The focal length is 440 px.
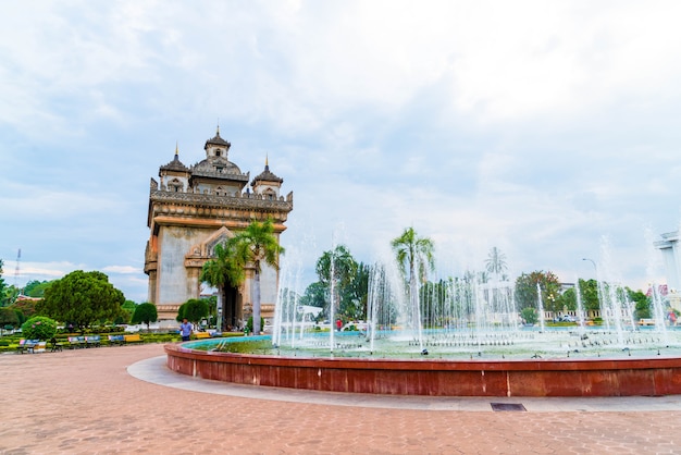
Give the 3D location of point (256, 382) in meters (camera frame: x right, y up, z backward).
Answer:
(-1.95, -3.59, -10.18)

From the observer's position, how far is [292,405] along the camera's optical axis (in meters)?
8.09

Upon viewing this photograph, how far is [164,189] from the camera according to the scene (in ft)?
149

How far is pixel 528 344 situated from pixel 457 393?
1136cm

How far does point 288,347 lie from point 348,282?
175ft

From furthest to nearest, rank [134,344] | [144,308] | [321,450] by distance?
[144,308], [134,344], [321,450]

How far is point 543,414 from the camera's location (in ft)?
23.1

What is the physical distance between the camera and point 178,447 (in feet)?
18.8

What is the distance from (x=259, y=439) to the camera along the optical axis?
605 centimetres

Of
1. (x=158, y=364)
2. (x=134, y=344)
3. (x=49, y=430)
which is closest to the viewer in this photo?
(x=49, y=430)

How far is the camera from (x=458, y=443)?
5691 mm

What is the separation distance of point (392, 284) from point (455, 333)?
5882mm

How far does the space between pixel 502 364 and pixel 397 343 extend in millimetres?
12935

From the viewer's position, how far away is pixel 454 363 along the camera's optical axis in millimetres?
8422

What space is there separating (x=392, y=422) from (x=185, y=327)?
707 inches

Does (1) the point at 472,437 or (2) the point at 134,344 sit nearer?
(1) the point at 472,437

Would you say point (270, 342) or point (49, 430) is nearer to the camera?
point (49, 430)

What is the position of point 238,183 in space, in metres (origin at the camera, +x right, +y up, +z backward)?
(-12.17, 5.27, -52.56)

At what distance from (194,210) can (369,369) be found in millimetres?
40408

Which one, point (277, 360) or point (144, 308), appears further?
point (144, 308)

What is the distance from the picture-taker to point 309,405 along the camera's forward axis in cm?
807

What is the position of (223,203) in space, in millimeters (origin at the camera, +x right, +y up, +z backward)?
(-12508, 2618, -47000)

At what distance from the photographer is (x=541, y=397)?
8102 millimetres
